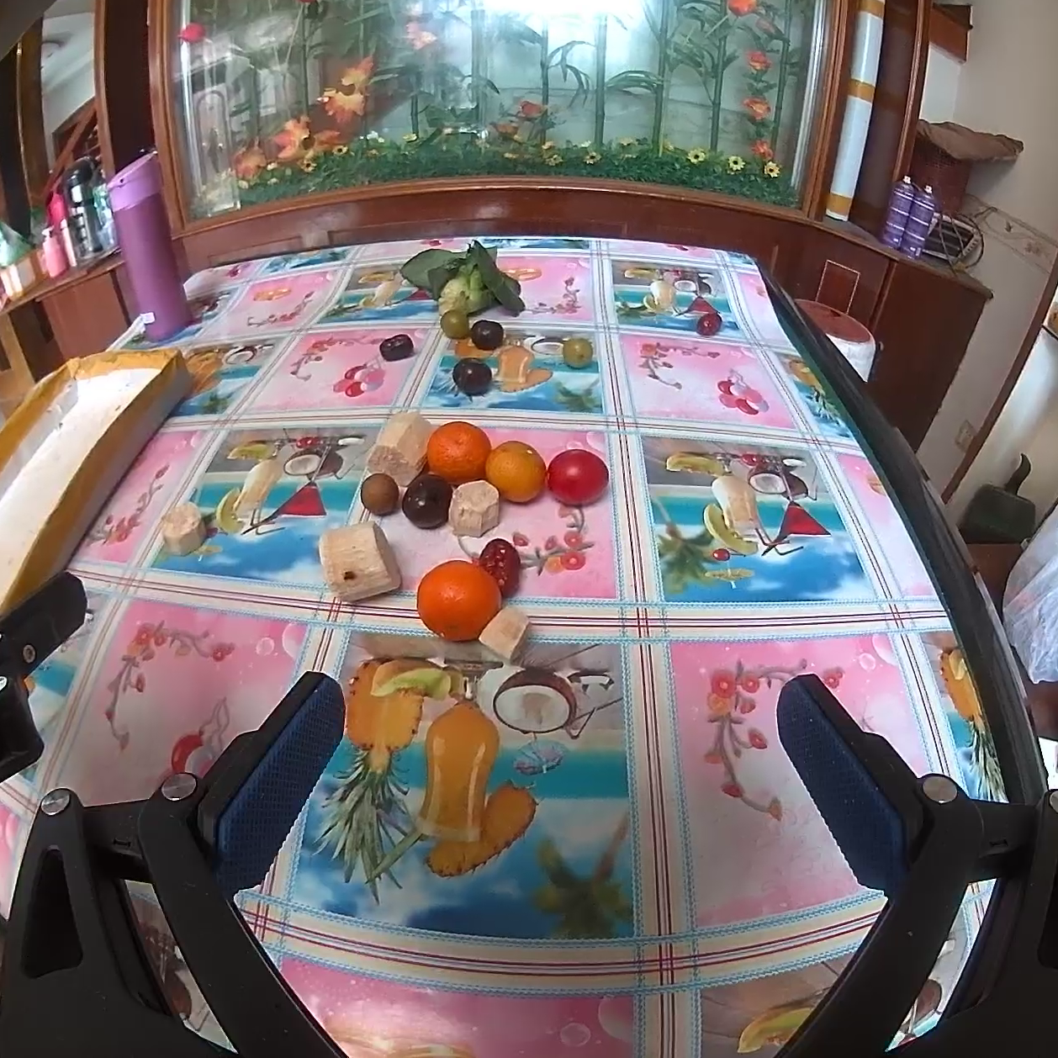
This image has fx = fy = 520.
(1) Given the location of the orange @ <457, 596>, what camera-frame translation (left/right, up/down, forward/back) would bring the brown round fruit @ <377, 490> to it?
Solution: 0.054 m right, 0.047 m down, 0.054 m back
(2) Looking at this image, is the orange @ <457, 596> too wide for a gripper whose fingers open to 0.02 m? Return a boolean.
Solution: true
